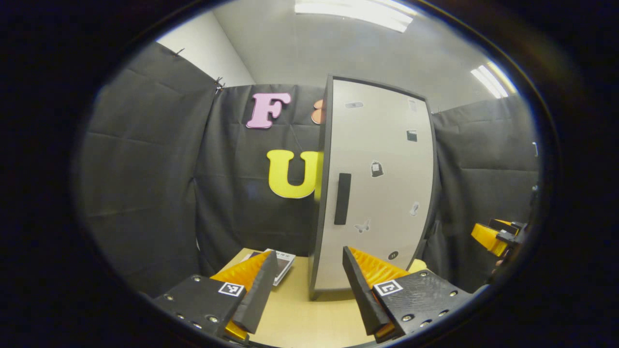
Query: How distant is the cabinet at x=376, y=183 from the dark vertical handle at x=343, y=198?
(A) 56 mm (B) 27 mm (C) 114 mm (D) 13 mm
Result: (C) 114 mm
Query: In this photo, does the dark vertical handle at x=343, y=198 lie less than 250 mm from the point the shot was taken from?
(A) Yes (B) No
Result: (B) No
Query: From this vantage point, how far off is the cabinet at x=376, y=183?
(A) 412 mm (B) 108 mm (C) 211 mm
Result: (A) 412 mm
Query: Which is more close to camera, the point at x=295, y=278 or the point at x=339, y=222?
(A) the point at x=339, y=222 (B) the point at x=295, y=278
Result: (A) the point at x=339, y=222
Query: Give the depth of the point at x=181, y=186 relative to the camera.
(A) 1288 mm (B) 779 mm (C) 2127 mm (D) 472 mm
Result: (B) 779 mm
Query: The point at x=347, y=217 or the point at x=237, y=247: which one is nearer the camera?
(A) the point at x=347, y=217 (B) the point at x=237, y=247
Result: (A) the point at x=347, y=217
